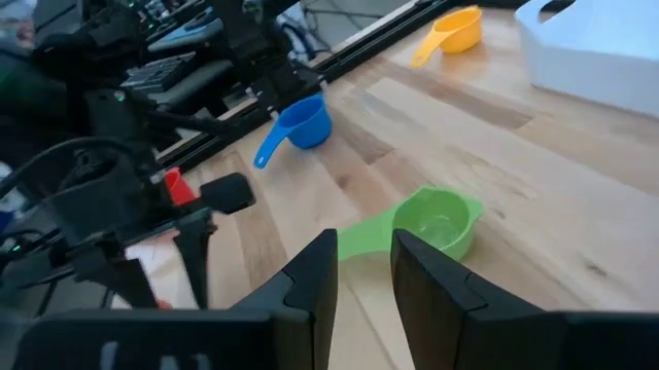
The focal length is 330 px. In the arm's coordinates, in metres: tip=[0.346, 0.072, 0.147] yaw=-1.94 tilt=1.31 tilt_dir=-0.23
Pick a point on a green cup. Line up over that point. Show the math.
Green cup: pixel (438, 220)
Going straight down, the gripper lands: below the image
Error right in the image ≈ 0.017 m
Error up in the image ≈ 0.137 m
Image right, in the arm's axes = (cos(yaw), sin(yaw)) = (cos(-1.94), sin(-1.94)) = (-0.361, -0.933)
Image up, in the arm's axes = (-sin(yaw), cos(yaw)) = (0.933, -0.361)
Move = error right × image right + error up × image up = 0.017 × (-0.361, -0.933) + 0.137 × (0.933, -0.361) = (0.122, -0.065) m
Goal = tip + move = (0.346, 0.072) + (0.122, -0.065) = (0.468, 0.007) m
Distance to move = √(0.122² + (-0.065)²) = 0.138 m
Lined up before the move (within 0.02 m)? 0.138 ≥ 0.02, so no
